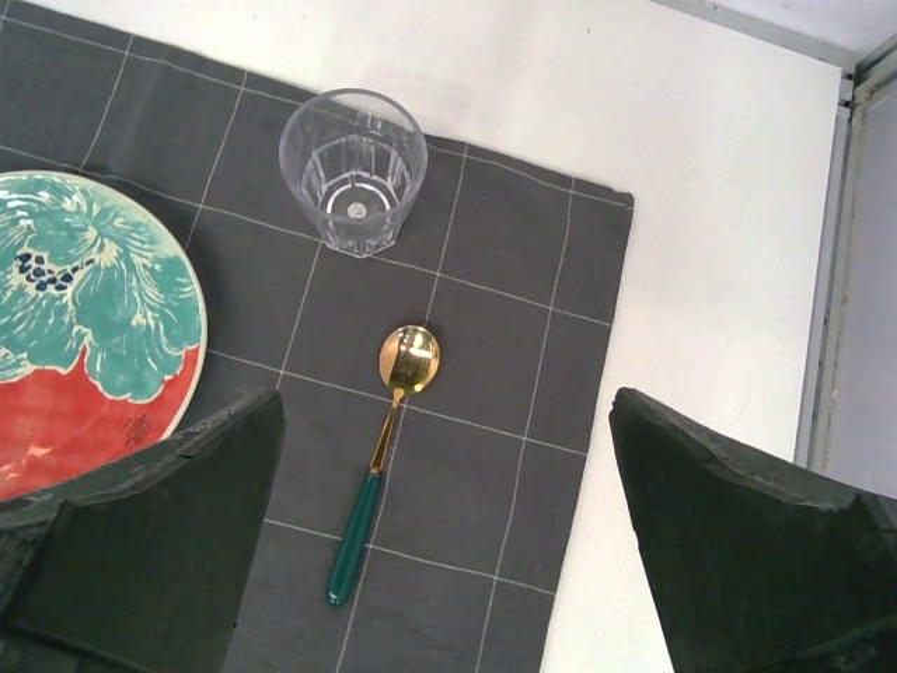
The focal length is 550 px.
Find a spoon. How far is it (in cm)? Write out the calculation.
Position in the image: (409, 354)
Edge pixels: (328, 602), (420, 327)
Size in pixels = sqrt((420 - 328)**2 + (602 - 327)**2) = 290 px
Real size ~ 18.6 cm
Depth = focal length * real size / size in pixels = 550 * 18.6 / 290 = 35.3 cm
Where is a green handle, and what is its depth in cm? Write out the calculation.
Position in the image: (344, 574)
Edge pixels: (333, 604), (377, 473)
Size in pixels = sqrt((377 - 333)**2 + (604 - 473)**2) = 138 px
Real size ~ 8.5 cm
Depth = focal length * real size / size in pixels = 550 * 8.5 / 138 = 33.9 cm
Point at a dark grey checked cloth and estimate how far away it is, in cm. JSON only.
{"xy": [509, 251], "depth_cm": 40.9}
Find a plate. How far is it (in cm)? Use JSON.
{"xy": [104, 328], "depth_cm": 35.2}
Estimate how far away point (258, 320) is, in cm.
37.5
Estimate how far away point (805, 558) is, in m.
0.069
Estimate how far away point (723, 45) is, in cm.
47.6
